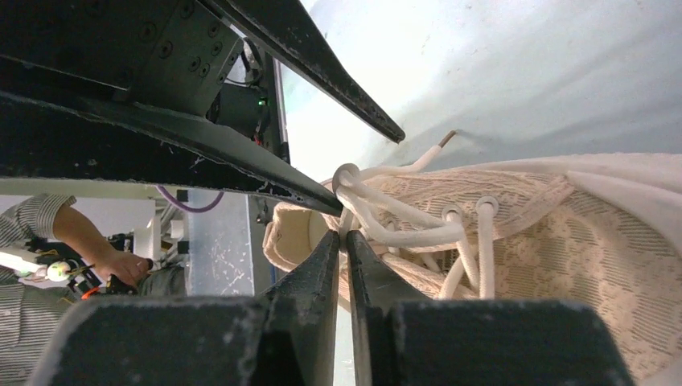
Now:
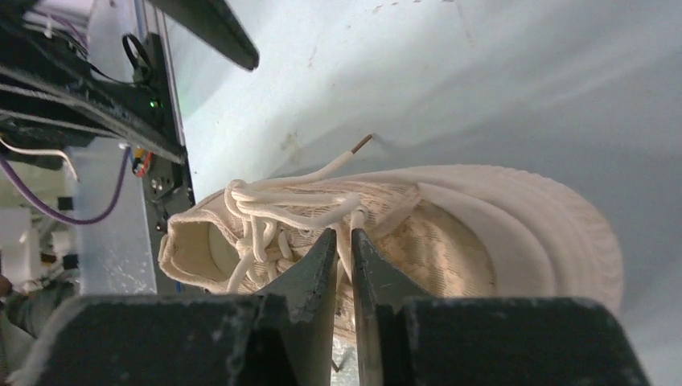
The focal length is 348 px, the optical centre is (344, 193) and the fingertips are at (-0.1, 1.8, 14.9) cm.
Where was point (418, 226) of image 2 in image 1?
[560, 225]
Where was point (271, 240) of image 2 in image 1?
[376, 231]
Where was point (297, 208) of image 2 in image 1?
[410, 197]
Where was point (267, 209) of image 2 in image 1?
[375, 198]
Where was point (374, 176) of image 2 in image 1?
[506, 165]
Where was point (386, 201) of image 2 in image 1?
[524, 192]
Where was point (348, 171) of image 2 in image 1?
[446, 163]
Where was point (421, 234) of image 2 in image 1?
[565, 235]
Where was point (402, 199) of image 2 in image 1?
[546, 190]
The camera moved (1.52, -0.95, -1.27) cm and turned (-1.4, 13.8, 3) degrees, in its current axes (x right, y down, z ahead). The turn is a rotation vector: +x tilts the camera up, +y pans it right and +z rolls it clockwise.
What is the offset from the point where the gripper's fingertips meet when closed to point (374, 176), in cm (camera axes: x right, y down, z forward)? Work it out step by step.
In image 1: (506, 165)
Lens distortion: small
Corrected for the turn = (506, 165) rotated by (1.4, -13.8, -3) degrees = (411, 153)
Shift in x = 411 − 374 = 37 px
Pixels from centre = 411 − 344 = 67 px
Depth = (focal length × move right − pixels from centre × move ahead) / shift = (348 × 1.52 − 67 × (-1.27)) / 37 = (528.96 − (-85.09)) / 37 = 614.05 / 37 = 16.6 cm
Right of the camera = (x − centre x) × depth / focal length = (374 − 344) × 16.6 / 348 = 1.4 cm
Down from the camera = (y − centre y) × depth / focal length = (176 − 193) × 16.6 / 348 = -0.8 cm
Offset = (right, down, depth) − fingertips = (1.4, -0.8, 16.6) − (-0.1, 1.8, 14.9) = (1.5, -2.6, 1.7) cm
Would closing now pinch that exact spot? no
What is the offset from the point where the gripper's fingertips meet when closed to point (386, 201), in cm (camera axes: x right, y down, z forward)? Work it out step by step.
In image 1: (524, 192)
Lens distortion: small
Corrected for the turn = (524, 192) rotated by (1.4, -13.8, -3) degrees = (427, 177)
Shift in x = 427 − 386 = 41 px
Pixels from centre = 427 − 344 = 83 px
Depth = (focal length × move right − pixels from centre × move ahead) / shift = (348 × 1.52 − 83 × (-1.27)) / 41 = (528.96 − (-105.41)) / 41 = 634.37 / 41 = 15.5 cm
Right of the camera = (x − centre x) × depth / focal length = (386 − 344) × 15.5 / 348 = 1.9 cm
Down from the camera = (y − centre y) × depth / focal length = (201 − 193) × 15.5 / 348 = 0.4 cm
Offset = (right, down, depth) − fingertips = (1.9, 0.4, 15.5) − (-0.1, 1.8, 14.9) = (2.0, -1.4, 0.6) cm
Would closing now pinch that exact spot? maybe
